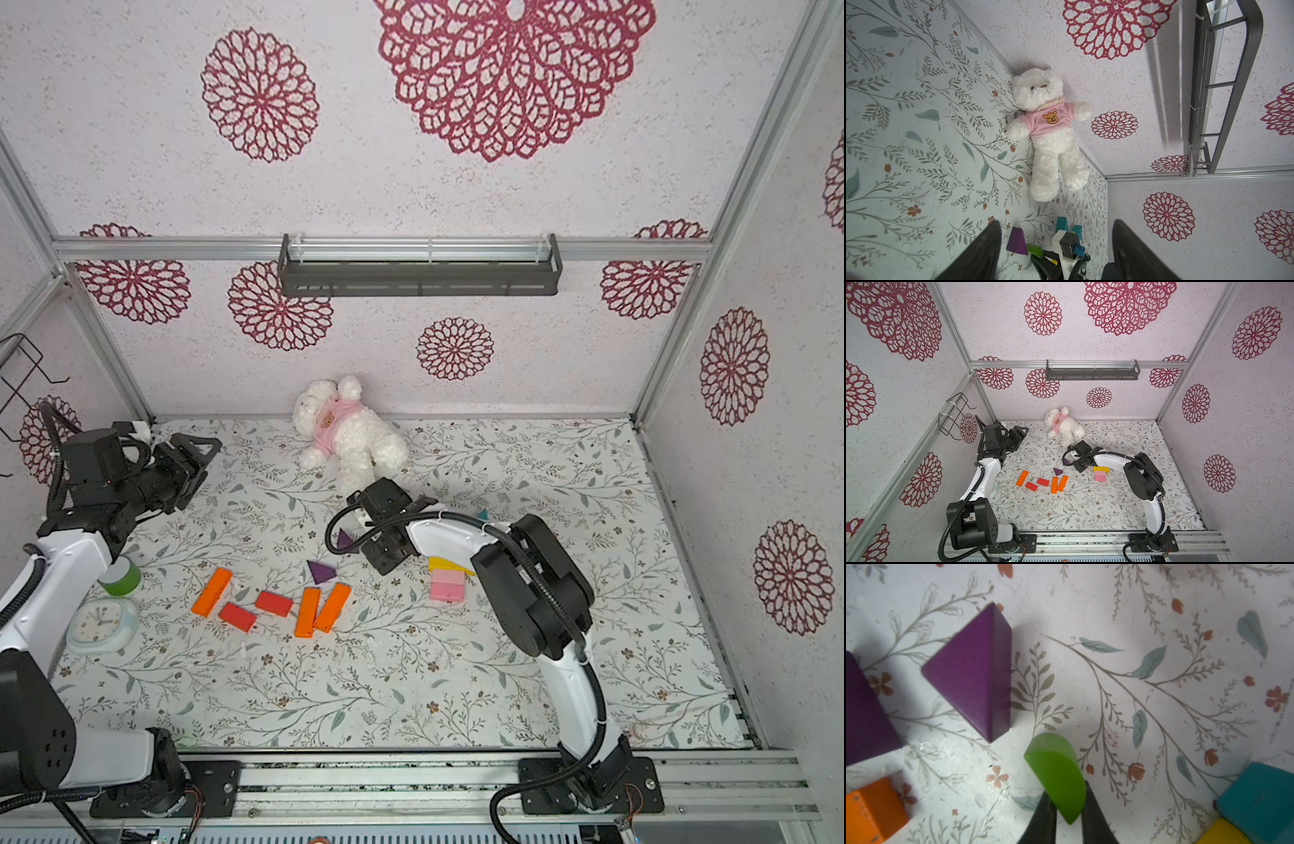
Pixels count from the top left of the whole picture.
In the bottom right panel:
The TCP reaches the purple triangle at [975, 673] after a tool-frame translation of 4.0 cm to the left, 6.8 cm up and 0.1 cm forward.
